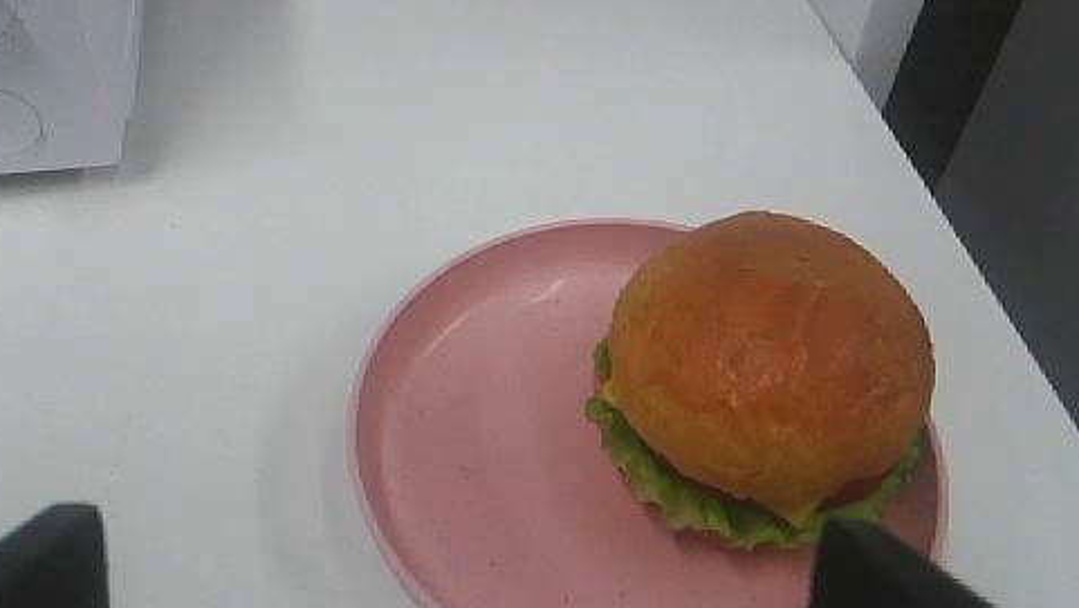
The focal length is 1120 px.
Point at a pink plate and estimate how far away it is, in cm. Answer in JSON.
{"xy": [492, 494], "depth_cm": 38.5}
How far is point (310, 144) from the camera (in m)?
0.52
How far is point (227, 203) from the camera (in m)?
0.49
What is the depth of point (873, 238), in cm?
47.6
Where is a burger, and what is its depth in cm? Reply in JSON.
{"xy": [766, 364], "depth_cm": 31.4}
